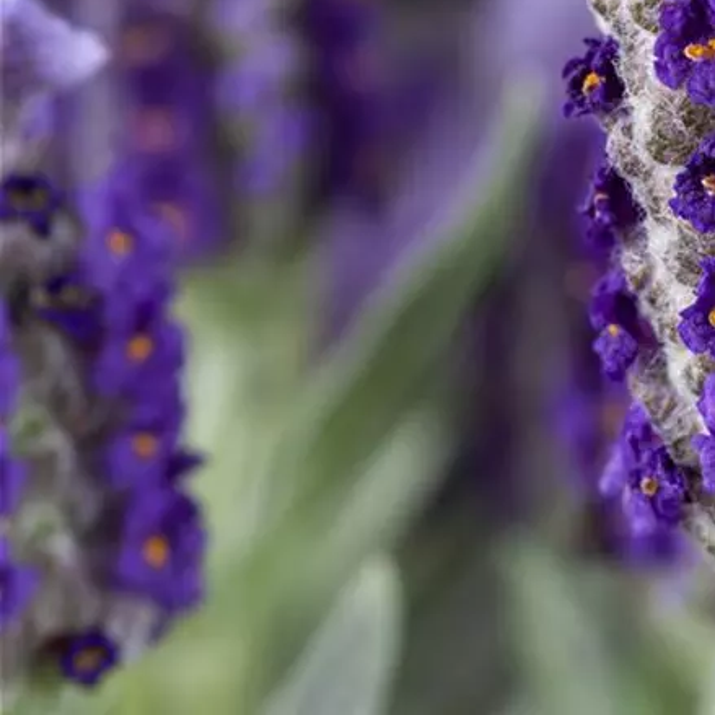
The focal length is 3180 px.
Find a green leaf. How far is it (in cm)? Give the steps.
Position in the image: (414, 316)
Opposite edges: (297, 502), (538, 95)
Size in the image = √((538 - 297)² + (502 - 95)²) = 473 px
Actual size ≈ 2.7 cm
Distance from the camera = focal length · actual size / size in the image = 3180 · 2.7 / 473 = 18.2 cm
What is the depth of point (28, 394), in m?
0.142
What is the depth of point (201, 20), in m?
0.184
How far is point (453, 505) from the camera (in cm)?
21.9
